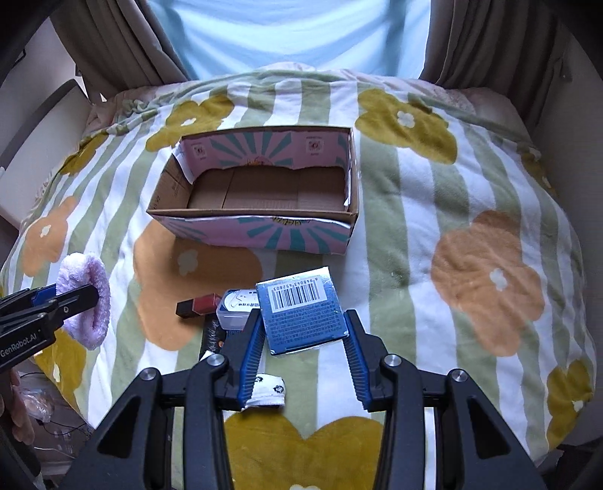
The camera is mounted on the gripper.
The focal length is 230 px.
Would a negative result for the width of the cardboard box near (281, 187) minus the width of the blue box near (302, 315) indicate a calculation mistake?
Yes.
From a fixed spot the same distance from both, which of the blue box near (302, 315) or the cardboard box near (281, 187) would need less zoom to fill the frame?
The cardboard box.
